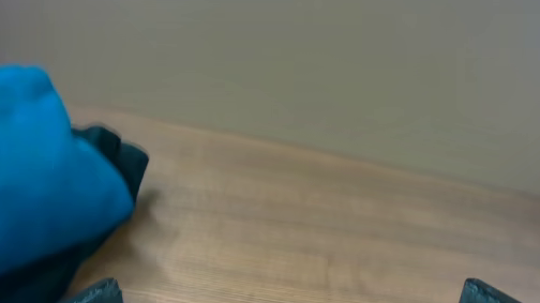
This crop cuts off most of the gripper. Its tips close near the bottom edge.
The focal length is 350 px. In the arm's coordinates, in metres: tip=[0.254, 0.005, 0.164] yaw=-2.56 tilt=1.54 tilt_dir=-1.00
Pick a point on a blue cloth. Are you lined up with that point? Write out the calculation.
Blue cloth: pixel (40, 193)
Going straight down, the gripper lands: below the picture
Gap right in the picture ~ -0.152 m
Gap up in the picture ~ 0.125 m
Picture right, in the arm's axes = (cos(yaw), sin(yaw)) = (cos(-2.56), sin(-2.56)) = (-0.836, -0.549)
Picture up, in the arm's axes = (-sin(yaw), cos(yaw)) = (0.549, -0.836)
Move = gap right * picture right + gap up * picture up = -0.152 * (-0.836, -0.549) + 0.125 * (0.549, -0.836) = (0.196, -0.021) m
New position = tip + move = (0.254, 0.005) + (0.196, -0.021) = (0.450, -0.016) m
Length of the move = sqrt(0.196**2 + (-0.021)**2) = 0.197 m
Lined up (within 0.02 m)? 0.197 >= 0.02, so no
